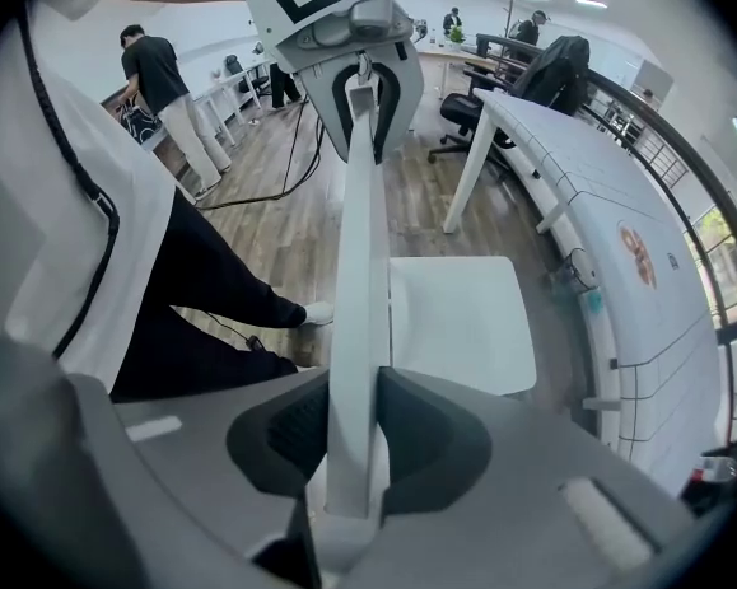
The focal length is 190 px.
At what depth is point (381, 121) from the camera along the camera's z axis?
0.467ft

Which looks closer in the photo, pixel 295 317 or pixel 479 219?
pixel 295 317

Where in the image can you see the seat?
(460, 325)

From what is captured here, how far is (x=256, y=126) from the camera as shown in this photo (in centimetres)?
191.8

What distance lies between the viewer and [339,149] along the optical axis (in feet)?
0.52

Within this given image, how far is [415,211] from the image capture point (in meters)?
1.14

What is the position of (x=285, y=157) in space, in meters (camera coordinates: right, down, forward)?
(-0.800, -1.314, 1.497)

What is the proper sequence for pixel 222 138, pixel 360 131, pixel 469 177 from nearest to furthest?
pixel 360 131, pixel 469 177, pixel 222 138

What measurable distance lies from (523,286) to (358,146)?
1.19m

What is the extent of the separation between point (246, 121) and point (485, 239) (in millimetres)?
3808

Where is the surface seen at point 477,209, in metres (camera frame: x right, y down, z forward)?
(0.734, -0.554, 1.111)

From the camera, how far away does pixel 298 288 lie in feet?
3.36

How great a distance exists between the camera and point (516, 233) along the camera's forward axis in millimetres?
1031

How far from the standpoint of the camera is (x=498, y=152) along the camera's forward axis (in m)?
1.30

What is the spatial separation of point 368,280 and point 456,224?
1098 mm

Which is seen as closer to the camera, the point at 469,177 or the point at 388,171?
the point at 469,177

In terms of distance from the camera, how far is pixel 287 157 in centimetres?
149.1

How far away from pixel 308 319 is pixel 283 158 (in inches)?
64.13

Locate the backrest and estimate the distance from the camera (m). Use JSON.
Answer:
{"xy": [362, 251], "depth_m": 0.112}
